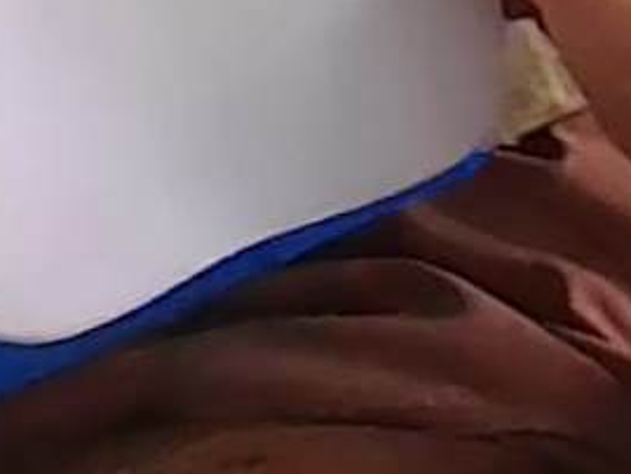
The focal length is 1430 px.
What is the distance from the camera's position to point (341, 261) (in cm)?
58.5

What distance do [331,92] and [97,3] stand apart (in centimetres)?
7.1

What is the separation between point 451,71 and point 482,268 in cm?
17.1

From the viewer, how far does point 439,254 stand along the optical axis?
581 millimetres

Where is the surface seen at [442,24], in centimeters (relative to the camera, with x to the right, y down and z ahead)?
(3.7, -6.2, 41.6)

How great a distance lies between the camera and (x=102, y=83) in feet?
1.285

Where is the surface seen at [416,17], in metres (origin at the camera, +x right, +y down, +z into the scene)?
(0.029, -0.064, 0.412)

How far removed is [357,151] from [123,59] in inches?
2.85

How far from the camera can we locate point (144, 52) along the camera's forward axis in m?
0.394

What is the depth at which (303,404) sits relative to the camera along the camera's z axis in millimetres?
519

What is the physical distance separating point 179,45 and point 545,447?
0.205 m

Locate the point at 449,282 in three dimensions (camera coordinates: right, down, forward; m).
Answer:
(0.052, 0.018, 0.564)

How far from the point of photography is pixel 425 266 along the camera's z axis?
1.871 feet

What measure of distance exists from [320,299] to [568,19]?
0.207 meters

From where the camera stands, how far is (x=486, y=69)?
1.400 ft

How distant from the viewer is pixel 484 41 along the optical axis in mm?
426

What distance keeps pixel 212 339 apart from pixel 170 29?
0.205 m

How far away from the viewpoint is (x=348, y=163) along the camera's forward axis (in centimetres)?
41.1
